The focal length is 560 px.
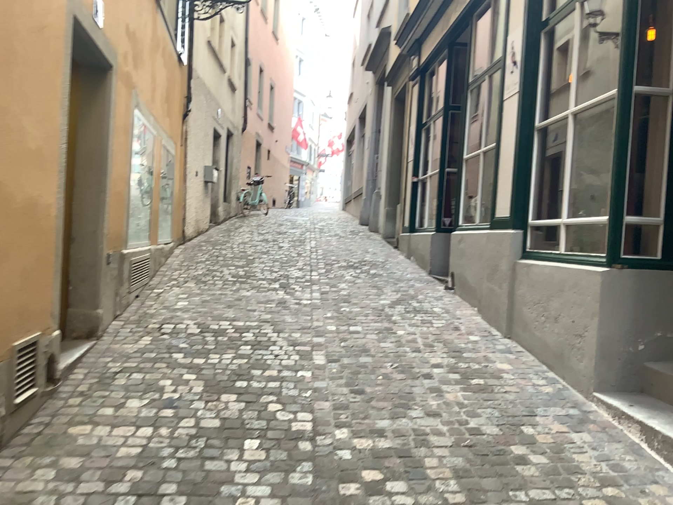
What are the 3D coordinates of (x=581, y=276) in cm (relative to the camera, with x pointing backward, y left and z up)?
(-336, -149, -14)

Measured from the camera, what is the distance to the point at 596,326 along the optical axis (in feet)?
10.5

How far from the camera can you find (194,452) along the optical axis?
2.50 meters

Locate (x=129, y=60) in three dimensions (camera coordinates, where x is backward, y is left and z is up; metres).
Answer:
(-4.60, 1.66, 1.58)

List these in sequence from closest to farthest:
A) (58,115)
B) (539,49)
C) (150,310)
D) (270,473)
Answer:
(270,473), (58,115), (539,49), (150,310)

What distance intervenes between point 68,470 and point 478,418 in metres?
1.97

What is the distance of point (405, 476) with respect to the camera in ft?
7.81

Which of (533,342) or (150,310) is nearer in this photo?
(533,342)

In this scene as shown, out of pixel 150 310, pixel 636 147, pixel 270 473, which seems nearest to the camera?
pixel 270 473

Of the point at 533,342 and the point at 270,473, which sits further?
the point at 533,342

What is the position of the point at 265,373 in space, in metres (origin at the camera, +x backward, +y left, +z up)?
(-3.52, 0.41, -0.76)

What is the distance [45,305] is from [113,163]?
1582mm

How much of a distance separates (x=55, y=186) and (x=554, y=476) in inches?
106

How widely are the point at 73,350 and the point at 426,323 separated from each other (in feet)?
8.90

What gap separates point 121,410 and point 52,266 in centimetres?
83

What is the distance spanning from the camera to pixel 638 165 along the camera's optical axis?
3.35 meters

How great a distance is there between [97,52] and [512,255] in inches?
132

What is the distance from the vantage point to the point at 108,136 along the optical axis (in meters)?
4.06

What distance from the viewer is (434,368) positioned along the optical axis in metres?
3.69

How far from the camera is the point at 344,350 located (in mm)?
4023

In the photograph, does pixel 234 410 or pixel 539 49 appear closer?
pixel 234 410

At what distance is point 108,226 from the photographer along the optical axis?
162 inches

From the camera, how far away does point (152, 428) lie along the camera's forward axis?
271cm
